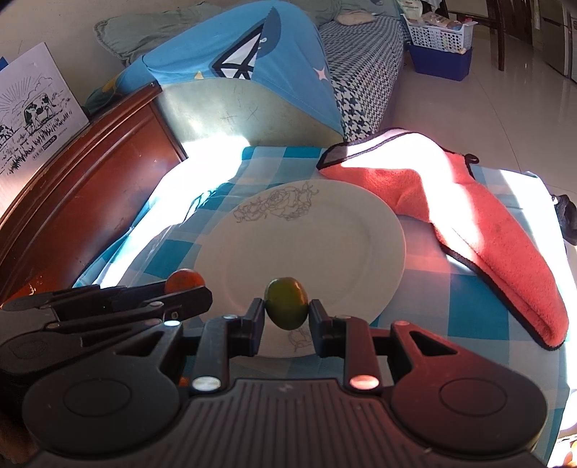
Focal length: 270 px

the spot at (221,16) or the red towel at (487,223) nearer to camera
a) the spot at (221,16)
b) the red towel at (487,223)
b)
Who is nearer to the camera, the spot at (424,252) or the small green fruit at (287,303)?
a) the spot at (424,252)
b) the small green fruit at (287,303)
b)
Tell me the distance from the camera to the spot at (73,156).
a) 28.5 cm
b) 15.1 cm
a)
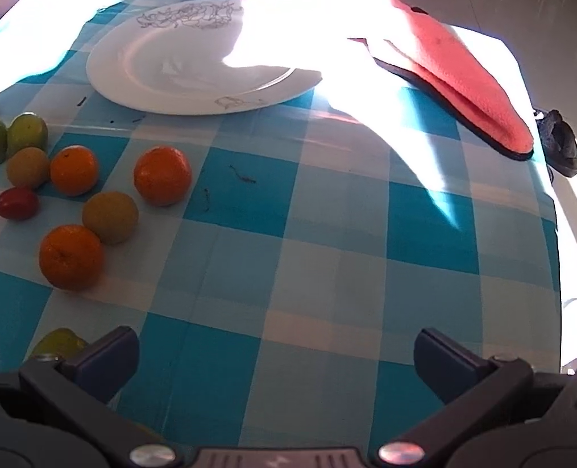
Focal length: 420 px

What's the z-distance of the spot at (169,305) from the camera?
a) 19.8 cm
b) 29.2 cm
a)
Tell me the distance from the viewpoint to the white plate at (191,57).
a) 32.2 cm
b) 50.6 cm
a)
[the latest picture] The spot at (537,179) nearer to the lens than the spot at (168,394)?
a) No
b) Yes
a)
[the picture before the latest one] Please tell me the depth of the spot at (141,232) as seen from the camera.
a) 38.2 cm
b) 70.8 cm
a)
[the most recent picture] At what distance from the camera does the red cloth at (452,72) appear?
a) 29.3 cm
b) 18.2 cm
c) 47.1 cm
a)
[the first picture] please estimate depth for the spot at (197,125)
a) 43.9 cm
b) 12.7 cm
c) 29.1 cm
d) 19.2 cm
a)
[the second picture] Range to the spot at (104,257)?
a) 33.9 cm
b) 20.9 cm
b)
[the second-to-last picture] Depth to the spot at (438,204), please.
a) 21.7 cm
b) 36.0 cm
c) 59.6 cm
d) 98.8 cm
a)
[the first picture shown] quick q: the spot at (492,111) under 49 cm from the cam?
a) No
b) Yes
a)
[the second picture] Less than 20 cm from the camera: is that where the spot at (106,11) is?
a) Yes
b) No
b)
